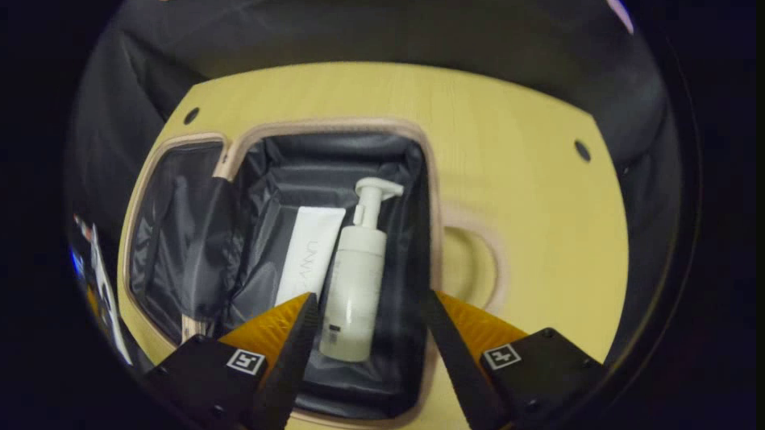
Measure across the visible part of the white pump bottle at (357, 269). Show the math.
Real size ≈ 4.4 cm
Edges: (332, 264), (382, 274)
Size in pixels = √((382 − 332)² + (274 − 264)²) = 51 px
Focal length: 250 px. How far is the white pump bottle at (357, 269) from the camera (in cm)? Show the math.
Distance = focal length × real size ÷ size in pixels = 250 × 4.4 ÷ 51 = 21.6 cm
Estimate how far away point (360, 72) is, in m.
0.45
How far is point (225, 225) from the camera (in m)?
0.23
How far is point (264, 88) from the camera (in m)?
0.43
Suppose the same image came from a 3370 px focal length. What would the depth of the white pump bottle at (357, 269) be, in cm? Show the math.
Distance = focal length × real size ÷ size in pixels = 3370 × 4.4 ÷ 51 = 290.7 cm
